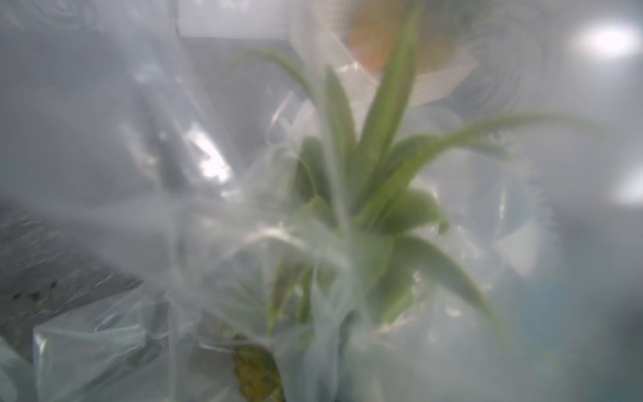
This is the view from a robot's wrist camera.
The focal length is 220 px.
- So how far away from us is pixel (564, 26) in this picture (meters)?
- 0.436 meters.
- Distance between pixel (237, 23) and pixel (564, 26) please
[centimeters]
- It's about 63.7 centimeters.
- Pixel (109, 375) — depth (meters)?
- Close to 0.171 meters.
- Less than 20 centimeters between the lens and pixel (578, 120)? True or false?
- False.
